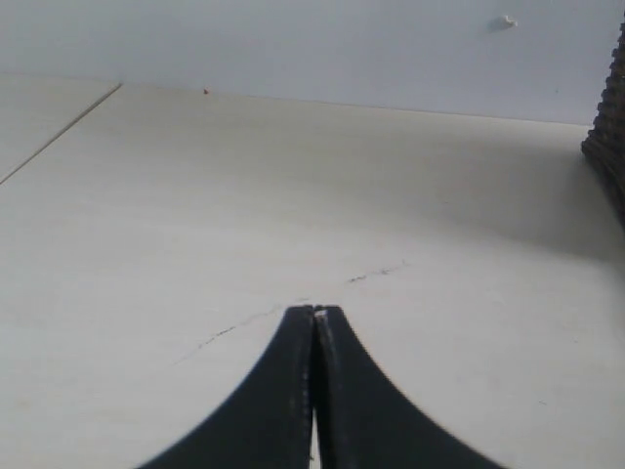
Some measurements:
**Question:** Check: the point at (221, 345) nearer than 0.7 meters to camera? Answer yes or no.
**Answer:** Yes.

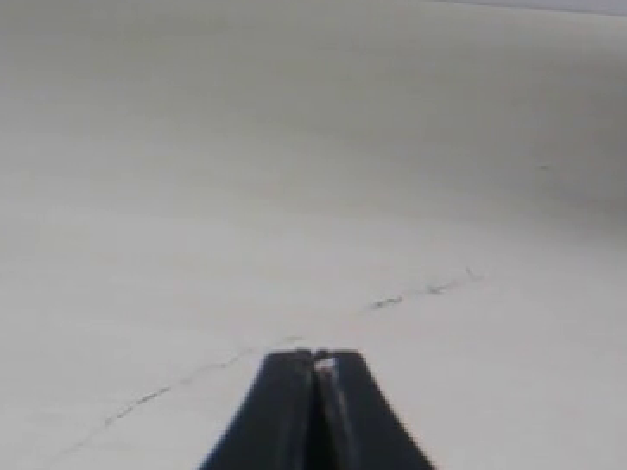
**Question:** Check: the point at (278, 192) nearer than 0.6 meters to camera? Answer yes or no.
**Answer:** Yes.

